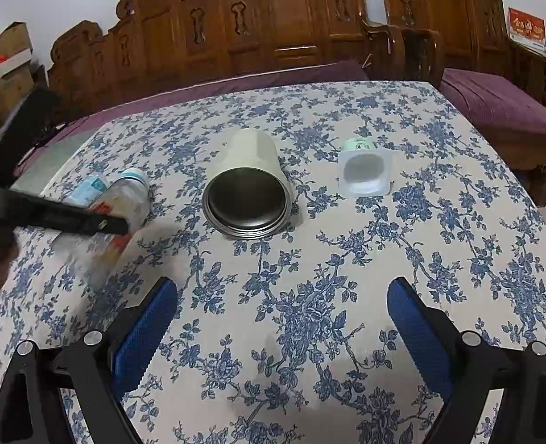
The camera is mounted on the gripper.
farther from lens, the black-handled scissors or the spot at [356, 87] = Not in the image
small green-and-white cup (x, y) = [362, 169]
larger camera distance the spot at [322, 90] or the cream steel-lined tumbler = spot at [322, 90]
